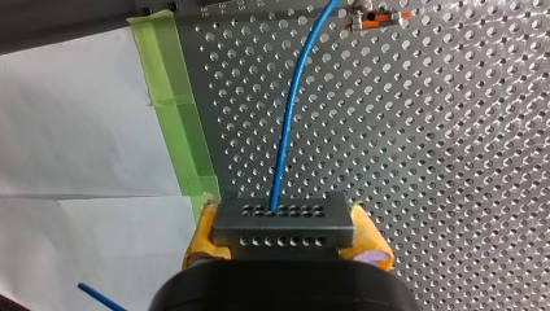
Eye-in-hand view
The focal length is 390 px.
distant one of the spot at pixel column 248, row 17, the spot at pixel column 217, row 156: the spot at pixel column 217, row 156
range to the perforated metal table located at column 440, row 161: 44.2 cm
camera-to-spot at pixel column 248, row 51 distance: 41.9 cm
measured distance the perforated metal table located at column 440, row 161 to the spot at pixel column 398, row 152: 4.8 cm
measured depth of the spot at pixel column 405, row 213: 47.1 cm
